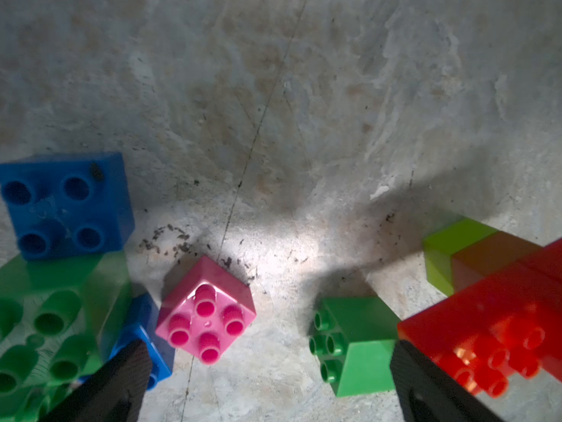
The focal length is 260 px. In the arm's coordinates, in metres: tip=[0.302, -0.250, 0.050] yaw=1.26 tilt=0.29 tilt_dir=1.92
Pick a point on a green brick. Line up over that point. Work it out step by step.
Green brick: pixel (352, 343)
Spot straight below the gripper: (250, 277)
Offset right in the picture ≈ 0.043 m
Offset up in the picture ≈ -0.020 m
Picture right, in the arm's axes = (cos(yaw), sin(yaw)) = (cos(1.26), sin(1.26)) = (0.306, 0.952)
Picture up, in the arm's axes = (-sin(yaw), cos(yaw)) = (-0.952, 0.306)
Move = offset right * picture right + offset up * picture up = 0.043 * (0.306, 0.952) + (-0.020) * (-0.952, 0.306) = (0.032, 0.035) m
Goal = tip + move = (0.302, -0.250) + (0.032, 0.035) = (0.334, -0.215) m
Length of the move = sqrt(0.032^2 + 0.035^2) = 0.047 m
Lined up before the move (within 0.02 m)? 0.047 >= 0.02, so no
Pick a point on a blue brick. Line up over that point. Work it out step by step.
Blue brick: pixel (65, 194)
Spot straight below the gripper: (250, 277)
Offset right in the picture ≈ -0.065 m
Offset up in the picture ≈ 0.055 m
Picture right, in the arm's axes = (cos(yaw), sin(yaw)) = (cos(1.26), sin(1.26)) = (0.306, 0.952)
Picture up, in the arm's axes = (-sin(yaw), cos(yaw)) = (-0.952, 0.306)
Move = offset right * picture right + offset up * picture up = -0.065 * (0.306, 0.952) + 0.055 * (-0.952, 0.306) = (-0.072, -0.045) m
Goal = tip + move = (0.302, -0.250) + (-0.072, -0.045) = (0.230, -0.295) m
Length of the move = sqrt((-0.072)^2 + (-0.045)^2) = 0.085 m
Lined up before the move (within 0.02 m)? 0.085 >= 0.02, so no
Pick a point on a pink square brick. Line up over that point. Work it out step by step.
Pink square brick: pixel (207, 309)
Spot straight below the gripper: (250, 277)
Offset right in the picture ≈ -0.022 m
Offset up in the picture ≈ 0.001 m
Picture right, in the arm's axes = (cos(yaw), sin(yaw)) = (cos(1.26), sin(1.26)) = (0.306, 0.952)
Picture up, in the arm's axes = (-sin(yaw), cos(yaw)) = (-0.952, 0.306)
Move = offset right * picture right + offset up * picture up = -0.022 * (0.306, 0.952) + 0.001 * (-0.952, 0.306) = (-0.008, -0.021) m
Goal = tip + move = (0.302, -0.250) + (-0.008, -0.021) = (0.294, -0.271) m
Length of the move = sqrt((-0.008)^2 + (-0.021)^2) = 0.022 m
Lined up before the move (within 0.02 m)? 0.022 >= 0.02, so no
